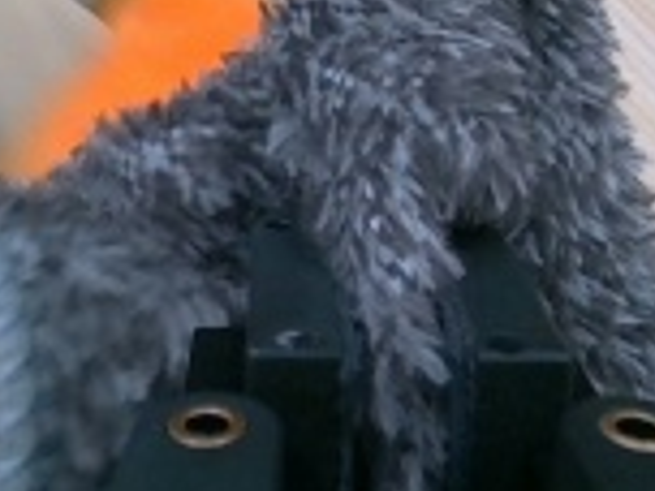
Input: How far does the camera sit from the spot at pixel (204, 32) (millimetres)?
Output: 144 mm
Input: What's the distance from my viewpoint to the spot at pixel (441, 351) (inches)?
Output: 3.2 in
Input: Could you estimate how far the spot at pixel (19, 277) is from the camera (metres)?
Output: 0.090 m
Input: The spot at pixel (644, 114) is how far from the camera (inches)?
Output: 11.3 in
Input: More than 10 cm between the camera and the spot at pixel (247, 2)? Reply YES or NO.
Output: YES
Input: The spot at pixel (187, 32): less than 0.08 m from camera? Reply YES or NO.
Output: NO
